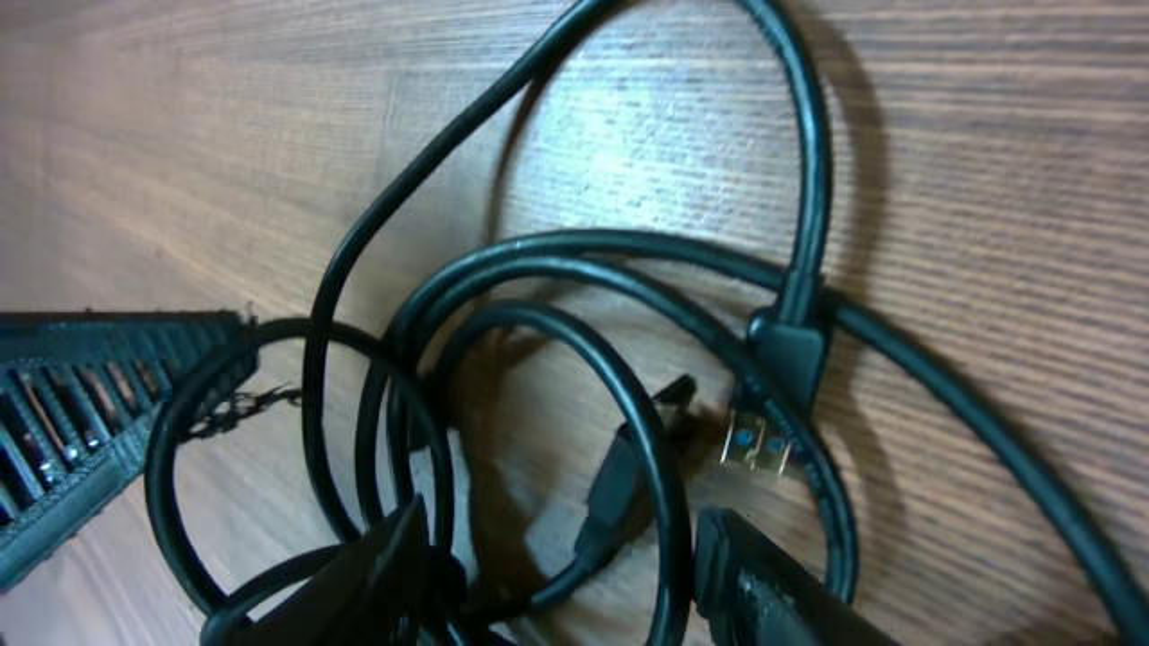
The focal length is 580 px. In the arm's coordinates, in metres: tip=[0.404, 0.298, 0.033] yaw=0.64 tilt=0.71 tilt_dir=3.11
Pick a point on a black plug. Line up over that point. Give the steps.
Black plug: at (620, 510)
Spot straight below the gripper: (651, 489)
Offset right in the picture ≈ -0.007 m
Offset up in the picture ≈ -0.006 m
Picture right, in the arm's axes = (cos(yaw), sin(yaw)) = (cos(0.64), sin(0.64)) = (0.802, 0.597)
Picture up, in the arm's axes = (-sin(yaw), cos(yaw)) = (-0.597, 0.802)
Move = offset right · picture right + offset up · picture up = -0.007 · (0.802, 0.597) + (-0.006) · (-0.597, 0.802) = (-0.002, -0.009) m
New position = tip + move = (0.404, 0.298) + (-0.002, -0.009) = (0.402, 0.289) m
Distance to move = √((-0.002)² + (-0.009)²) = 0.009 m
Lined up before the move (within 0.02 m)? 0.009 < 0.02, so yes
